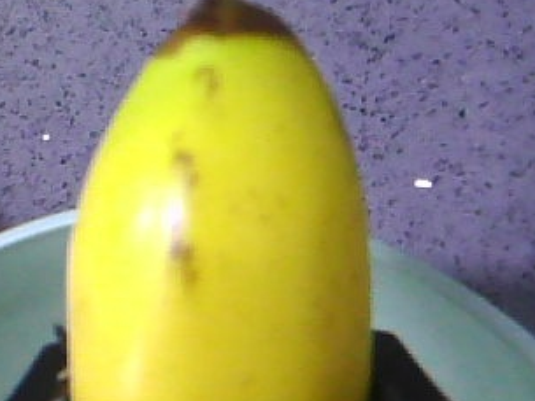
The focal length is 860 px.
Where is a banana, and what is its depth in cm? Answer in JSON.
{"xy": [218, 247], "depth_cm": 8.7}
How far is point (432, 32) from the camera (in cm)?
28.6
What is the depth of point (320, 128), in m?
0.10
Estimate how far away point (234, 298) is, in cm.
8.7
